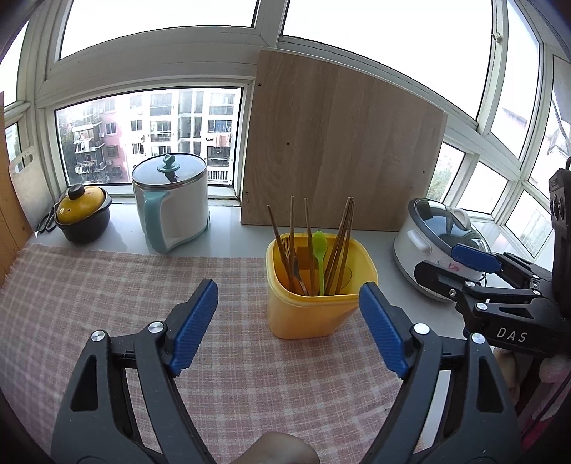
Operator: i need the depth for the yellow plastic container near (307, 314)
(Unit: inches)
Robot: 9.9 inches
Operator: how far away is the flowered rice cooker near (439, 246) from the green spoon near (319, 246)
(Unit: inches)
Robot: 10.0 inches
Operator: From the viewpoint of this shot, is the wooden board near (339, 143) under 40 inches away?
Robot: yep
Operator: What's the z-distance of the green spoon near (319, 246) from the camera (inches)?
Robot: 12.5 inches
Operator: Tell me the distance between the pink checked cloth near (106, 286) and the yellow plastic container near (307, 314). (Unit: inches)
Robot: 14.7 inches
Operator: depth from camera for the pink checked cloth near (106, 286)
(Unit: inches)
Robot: 12.0 inches
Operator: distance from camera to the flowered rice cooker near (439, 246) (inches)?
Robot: 14.0 inches
